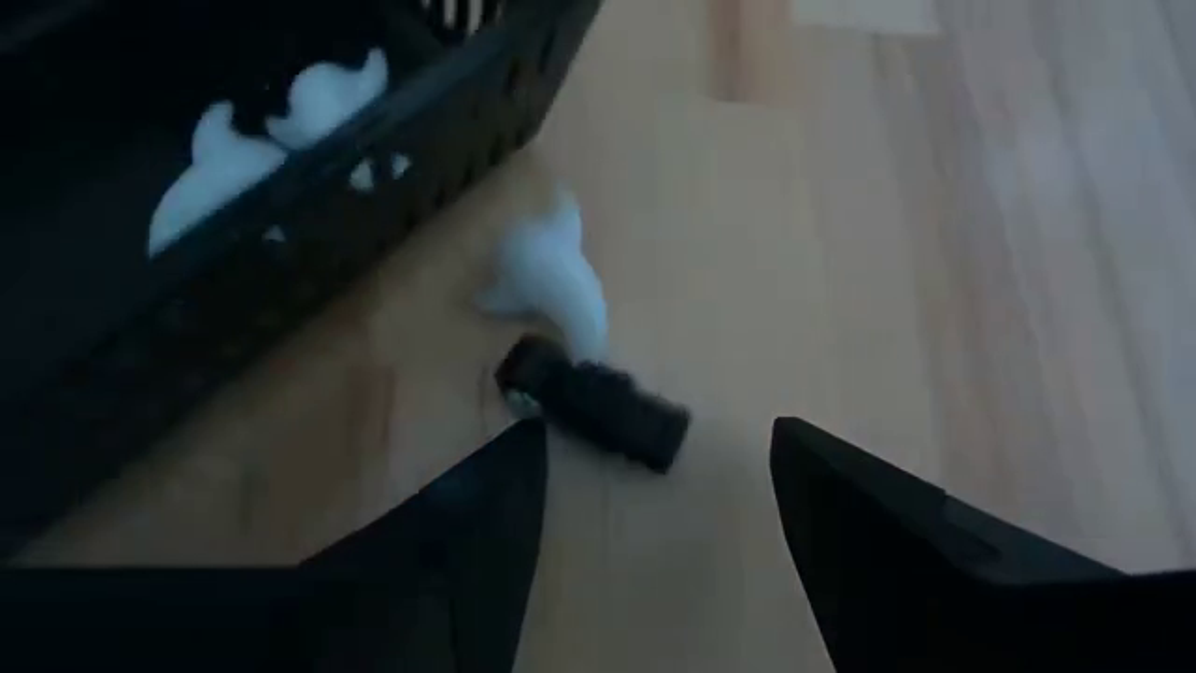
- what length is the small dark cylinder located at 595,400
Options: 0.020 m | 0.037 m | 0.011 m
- 0.037 m
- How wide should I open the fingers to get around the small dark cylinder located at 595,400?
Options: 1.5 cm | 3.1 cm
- 1.5 cm
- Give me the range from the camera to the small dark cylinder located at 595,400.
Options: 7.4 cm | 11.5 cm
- 11.5 cm
